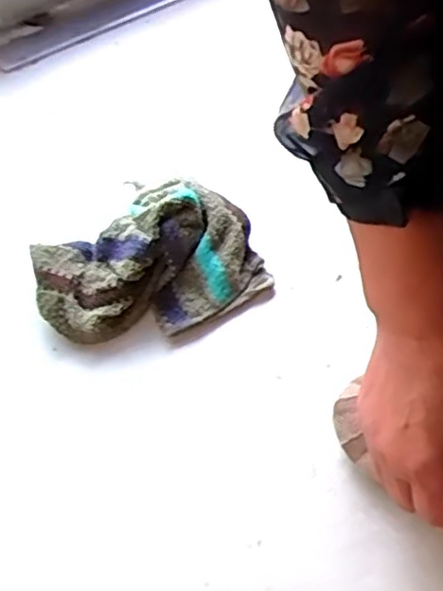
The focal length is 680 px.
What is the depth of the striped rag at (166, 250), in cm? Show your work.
Endpoints: (39, 313), (248, 218)
Physical size ~ 18.8 cm
Size in the image = sqrt((248 - 39)**2 + (313 - 218)**2) = 230 px
Depth = focal length * physical size / size in the image = 680 * 18.8 / 230 = 55.6 cm
